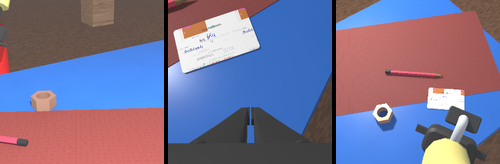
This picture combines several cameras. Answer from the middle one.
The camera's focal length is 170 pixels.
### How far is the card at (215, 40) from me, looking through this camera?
Around 7.1 inches

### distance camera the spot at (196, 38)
Around 7.2 inches

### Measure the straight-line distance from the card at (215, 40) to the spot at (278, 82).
Around 3.2 inches

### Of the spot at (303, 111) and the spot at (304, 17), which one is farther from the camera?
The spot at (304, 17)

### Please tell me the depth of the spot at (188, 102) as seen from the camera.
Around 6.5 inches

